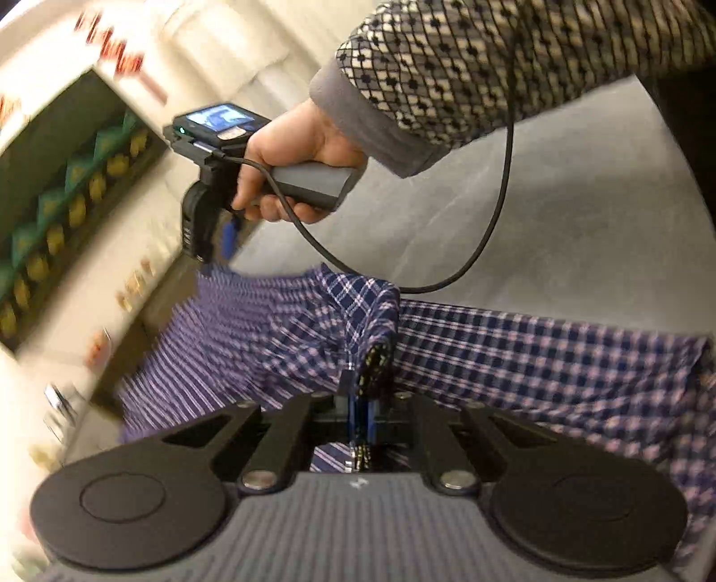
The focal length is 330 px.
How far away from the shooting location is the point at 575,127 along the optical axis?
0.231 m

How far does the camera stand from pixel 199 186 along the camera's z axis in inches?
11.55

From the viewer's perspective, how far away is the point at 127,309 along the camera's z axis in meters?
1.450

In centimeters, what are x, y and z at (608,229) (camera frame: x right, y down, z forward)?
(14.9, -4.6, 16.0)

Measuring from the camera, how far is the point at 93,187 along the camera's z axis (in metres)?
1.240

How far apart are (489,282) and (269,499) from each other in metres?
0.181

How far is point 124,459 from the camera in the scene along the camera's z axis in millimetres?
56

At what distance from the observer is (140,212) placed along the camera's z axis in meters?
1.528

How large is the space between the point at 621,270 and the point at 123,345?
1.877 m

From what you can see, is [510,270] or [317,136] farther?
[317,136]

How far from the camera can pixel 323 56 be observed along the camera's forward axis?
161.0 centimetres

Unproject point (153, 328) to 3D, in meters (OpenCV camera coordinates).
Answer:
(-0.979, 0.106, 1.347)

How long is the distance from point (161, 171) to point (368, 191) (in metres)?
1.805

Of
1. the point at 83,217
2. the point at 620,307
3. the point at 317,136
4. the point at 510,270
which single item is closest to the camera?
the point at 620,307

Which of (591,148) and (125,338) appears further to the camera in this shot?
(125,338)

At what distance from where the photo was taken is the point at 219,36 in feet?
4.231

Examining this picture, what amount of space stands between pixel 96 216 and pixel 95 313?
20.61 inches

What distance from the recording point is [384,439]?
0.316 ft

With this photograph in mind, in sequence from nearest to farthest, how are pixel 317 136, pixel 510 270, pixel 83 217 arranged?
pixel 510 270 → pixel 317 136 → pixel 83 217

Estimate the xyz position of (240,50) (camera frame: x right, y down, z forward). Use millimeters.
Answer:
(-693, -1453, 1398)

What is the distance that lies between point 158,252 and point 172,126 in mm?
1605

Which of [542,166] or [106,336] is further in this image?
[106,336]

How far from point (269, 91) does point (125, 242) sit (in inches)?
46.30
